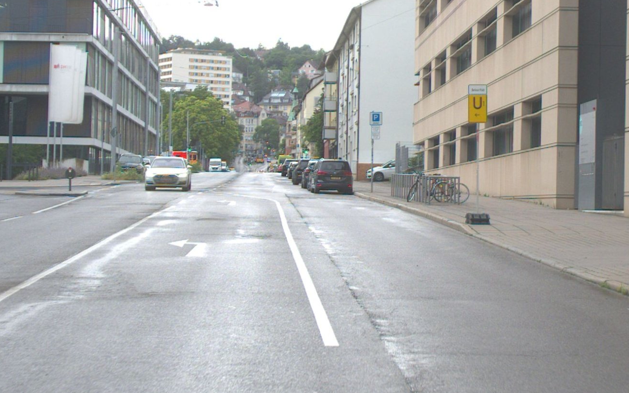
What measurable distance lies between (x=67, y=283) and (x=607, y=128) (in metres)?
31.1

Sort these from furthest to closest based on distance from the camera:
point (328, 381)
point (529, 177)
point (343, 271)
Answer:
point (529, 177), point (343, 271), point (328, 381)

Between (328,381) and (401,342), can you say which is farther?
(401,342)

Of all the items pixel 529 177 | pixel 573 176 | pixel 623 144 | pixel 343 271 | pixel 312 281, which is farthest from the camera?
pixel 529 177

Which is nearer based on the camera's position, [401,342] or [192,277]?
[401,342]

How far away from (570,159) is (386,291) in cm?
3360

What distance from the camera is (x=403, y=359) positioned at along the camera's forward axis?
1246 cm

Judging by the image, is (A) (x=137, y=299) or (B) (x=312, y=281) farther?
(B) (x=312, y=281)

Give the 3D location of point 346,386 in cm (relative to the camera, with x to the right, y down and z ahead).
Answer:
(21, 126, 1105)

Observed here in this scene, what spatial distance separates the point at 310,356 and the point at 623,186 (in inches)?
1371

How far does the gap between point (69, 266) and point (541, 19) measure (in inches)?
1742

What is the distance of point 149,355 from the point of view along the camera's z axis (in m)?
12.3

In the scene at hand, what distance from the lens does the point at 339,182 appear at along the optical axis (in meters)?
76.3

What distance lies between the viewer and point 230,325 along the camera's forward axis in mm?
14574

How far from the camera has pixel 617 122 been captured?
47.1 metres

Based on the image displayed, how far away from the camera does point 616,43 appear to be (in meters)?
53.3

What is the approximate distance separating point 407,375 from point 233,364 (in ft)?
4.35

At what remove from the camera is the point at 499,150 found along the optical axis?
6805cm

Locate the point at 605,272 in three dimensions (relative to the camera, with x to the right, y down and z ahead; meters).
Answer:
(3.91, 1.02, 22.20)

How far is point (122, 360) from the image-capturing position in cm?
1207

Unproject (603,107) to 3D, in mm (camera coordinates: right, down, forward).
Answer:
(8433, -2593, 48056)

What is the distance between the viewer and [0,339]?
1338cm

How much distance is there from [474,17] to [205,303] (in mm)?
62316
